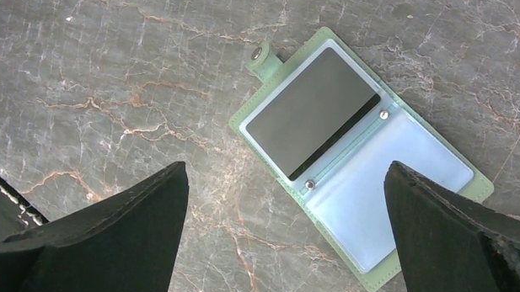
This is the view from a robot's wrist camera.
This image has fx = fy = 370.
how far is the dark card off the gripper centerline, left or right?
right 19 millimeters
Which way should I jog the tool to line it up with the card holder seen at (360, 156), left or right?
right
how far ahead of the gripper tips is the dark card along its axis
91 millimeters
